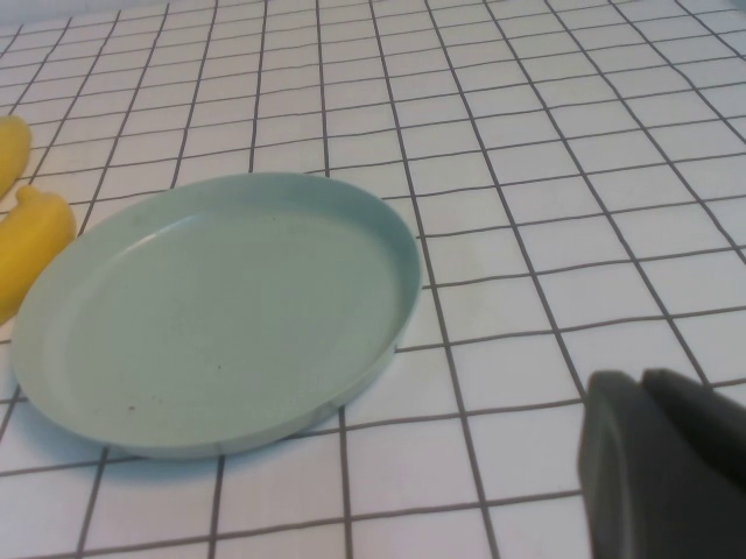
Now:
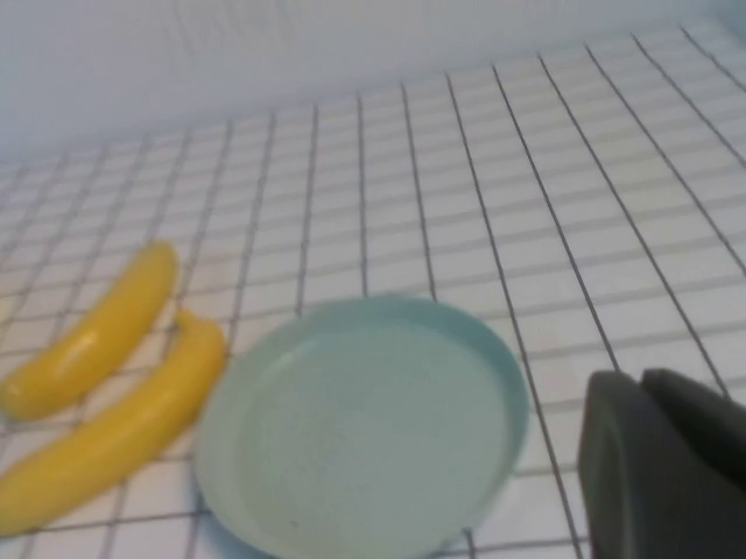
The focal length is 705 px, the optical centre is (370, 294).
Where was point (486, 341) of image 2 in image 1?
[380, 219]
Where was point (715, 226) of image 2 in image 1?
[637, 120]
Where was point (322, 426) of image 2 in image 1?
[180, 307]
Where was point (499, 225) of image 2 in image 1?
[407, 116]
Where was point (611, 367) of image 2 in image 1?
[517, 250]
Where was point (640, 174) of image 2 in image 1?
[562, 72]
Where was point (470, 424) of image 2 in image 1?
[354, 304]
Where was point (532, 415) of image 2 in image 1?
[424, 292]
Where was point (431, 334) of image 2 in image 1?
[320, 215]
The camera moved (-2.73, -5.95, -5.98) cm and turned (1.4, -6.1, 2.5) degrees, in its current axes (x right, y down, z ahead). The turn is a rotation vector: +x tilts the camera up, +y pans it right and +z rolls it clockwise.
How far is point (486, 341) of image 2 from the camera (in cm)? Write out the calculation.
Same point in image 1: (380, 219)
Lens distortion: small
Without the rotation = (380, 219) rotated by (-1.4, 6.1, -2.5) degrees = (452, 234)
Shift in y = 234 - 341 = -107 px
Pixels from centre = 234 - 294 = -60 px
Depth = (focal length · move down - pixels from centre · move ahead) / shift = (705 · (-5.95) - (-60) · (-5.98)) / (-107) = (-4194.75 - 358.8) / (-107) = -4553.55 / (-107) = 42.6 cm
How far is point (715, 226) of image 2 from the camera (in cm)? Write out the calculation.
Same point in image 1: (637, 120)
Lens distortion: small
Without the rotation = (637, 120) rotated by (-1.4, 6.1, -2.5) degrees = (717, 117)
Shift in y = 117 - 226 = -109 px
Pixels from centre = 117 - 294 = -177 px
Depth = (focal length · move down - pixels from centre · move ahead) / shift = (705 · (-5.95) - (-177) · (-5.98)) / (-109) = (-4194.75 - 1058.46) / (-109) = -5253.21 / (-109) = 48.2 cm
